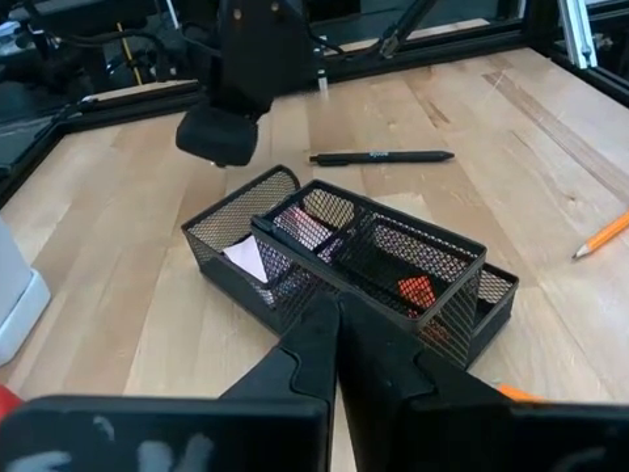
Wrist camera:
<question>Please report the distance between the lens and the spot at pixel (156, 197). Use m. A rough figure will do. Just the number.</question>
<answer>0.46</answer>
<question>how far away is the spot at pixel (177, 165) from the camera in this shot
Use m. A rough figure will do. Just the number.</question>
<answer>0.51</answer>
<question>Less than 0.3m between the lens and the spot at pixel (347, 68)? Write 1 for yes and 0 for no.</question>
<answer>0</answer>
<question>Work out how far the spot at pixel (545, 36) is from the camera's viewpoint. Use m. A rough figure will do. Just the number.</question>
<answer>0.62</answer>
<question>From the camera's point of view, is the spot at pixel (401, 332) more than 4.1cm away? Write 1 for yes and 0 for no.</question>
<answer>1</answer>
